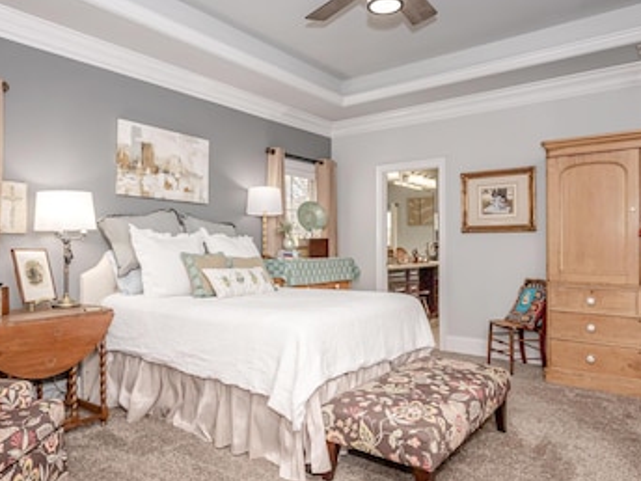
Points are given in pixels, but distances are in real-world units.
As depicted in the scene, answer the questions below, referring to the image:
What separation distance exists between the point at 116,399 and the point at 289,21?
2988 millimetres

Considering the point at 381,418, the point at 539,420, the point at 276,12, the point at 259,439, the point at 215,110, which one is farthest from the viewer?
the point at 215,110

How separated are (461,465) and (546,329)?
6.21 feet

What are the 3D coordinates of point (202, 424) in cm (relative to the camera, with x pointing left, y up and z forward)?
(67, -103, 270)

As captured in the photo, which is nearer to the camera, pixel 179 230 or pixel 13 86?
pixel 13 86

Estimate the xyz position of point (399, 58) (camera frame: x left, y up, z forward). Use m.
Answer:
(-0.70, 1.61, 4.51)

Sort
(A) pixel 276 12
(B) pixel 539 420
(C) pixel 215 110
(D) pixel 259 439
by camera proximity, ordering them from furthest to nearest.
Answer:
(C) pixel 215 110, (A) pixel 276 12, (B) pixel 539 420, (D) pixel 259 439

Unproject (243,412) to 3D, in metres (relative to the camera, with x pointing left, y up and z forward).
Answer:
(0.41, -0.90, 2.52)

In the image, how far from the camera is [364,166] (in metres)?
5.59

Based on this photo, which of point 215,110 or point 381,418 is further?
point 215,110

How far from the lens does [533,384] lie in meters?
3.74

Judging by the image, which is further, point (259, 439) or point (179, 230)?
point (179, 230)

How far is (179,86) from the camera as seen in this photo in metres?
4.09

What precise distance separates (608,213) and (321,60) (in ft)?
8.82

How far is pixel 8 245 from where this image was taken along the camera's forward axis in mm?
3048

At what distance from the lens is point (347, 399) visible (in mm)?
2241

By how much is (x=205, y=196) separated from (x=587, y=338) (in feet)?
10.7

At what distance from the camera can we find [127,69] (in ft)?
12.2

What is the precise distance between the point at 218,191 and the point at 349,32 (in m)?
1.72

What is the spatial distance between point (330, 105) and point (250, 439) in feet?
11.6

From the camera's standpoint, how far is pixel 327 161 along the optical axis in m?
5.60

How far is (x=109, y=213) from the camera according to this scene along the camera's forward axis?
3602 millimetres

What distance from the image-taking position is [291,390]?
2.24m
